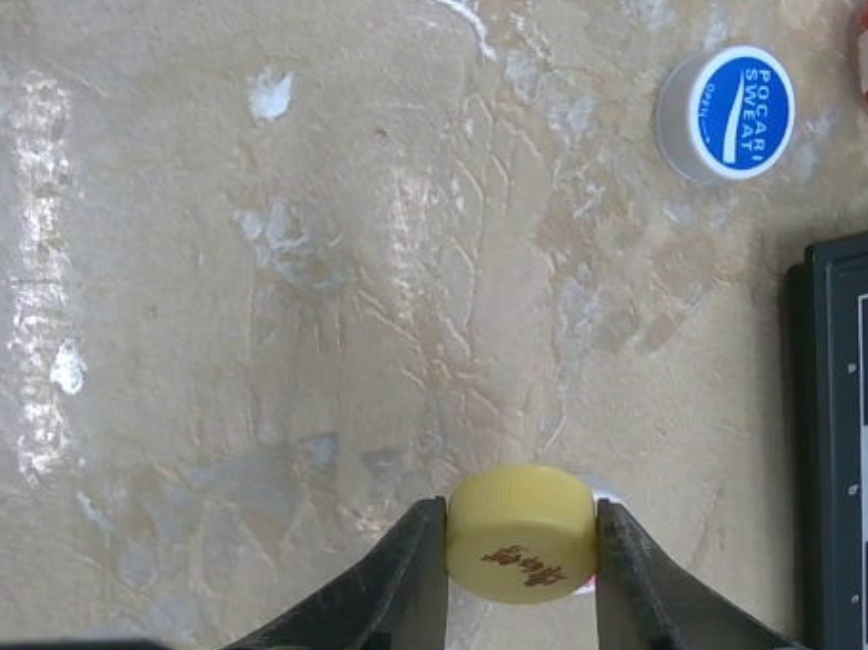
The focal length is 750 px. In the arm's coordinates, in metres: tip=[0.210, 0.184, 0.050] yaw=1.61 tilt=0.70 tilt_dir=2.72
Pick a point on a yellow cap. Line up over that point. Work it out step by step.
Yellow cap: at (521, 521)
Where the gripper would land: (523, 517)
Error right in the image ~ -0.008 m
Error up in the image ~ 0.008 m
Image right, in the arm's axes = (cos(yaw), sin(yaw)) = (cos(1.61), sin(1.61)) = (-0.039, 0.999)
Image up, in the arm's axes = (-sin(yaw), cos(yaw)) = (-0.999, -0.039)
Move = error right * image right + error up * image up = -0.008 * (-0.039, 0.999) + 0.008 * (-0.999, -0.039) = (-0.008, -0.008) m
Goal = tip + move = (0.210, 0.184) + (-0.008, -0.008) = (0.202, 0.176) m
Length of the move = sqrt((-0.008)**2 + (-0.008)**2) = 0.011 m
Lined up before the move (within 0.02 m)? 0.011 < 0.02, so yes
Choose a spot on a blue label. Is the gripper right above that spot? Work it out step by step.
Blue label: at (746, 101)
Where the gripper would land: (523, 517)
Error right in the image ~ 0.063 m
Error up in the image ~ 0.084 m
Image right, in the arm's axes = (cos(yaw), sin(yaw)) = (cos(1.61), sin(1.61)) = (-0.039, 0.999)
Image up, in the arm's axes = (-sin(yaw), cos(yaw)) = (-0.999, -0.039)
Move = error right * image right + error up * image up = 0.063 * (-0.039, 0.999) + 0.084 * (-0.999, -0.039) = (-0.086, 0.060) m
Goal = tip + move = (0.210, 0.184) + (-0.086, 0.060) = (0.124, 0.244) m
Length of the move = sqrt((-0.086)**2 + 0.060**2) = 0.105 m
Lined up (within 0.02 m)? 0.105 >= 0.02, so no
